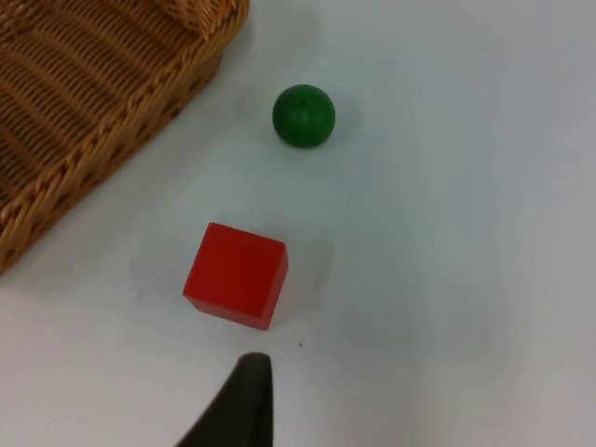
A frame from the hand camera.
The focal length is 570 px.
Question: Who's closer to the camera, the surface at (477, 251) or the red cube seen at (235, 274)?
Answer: The red cube seen at (235, 274).

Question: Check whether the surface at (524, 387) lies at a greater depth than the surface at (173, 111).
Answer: No.

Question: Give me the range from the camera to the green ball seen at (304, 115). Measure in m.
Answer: ~0.39 metres.

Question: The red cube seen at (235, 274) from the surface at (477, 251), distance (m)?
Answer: ~0.17 metres.

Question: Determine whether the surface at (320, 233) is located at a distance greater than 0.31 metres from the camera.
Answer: Yes.

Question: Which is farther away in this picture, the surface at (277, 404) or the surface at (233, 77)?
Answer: The surface at (233, 77).

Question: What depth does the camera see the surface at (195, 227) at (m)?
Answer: ~0.40 metres.

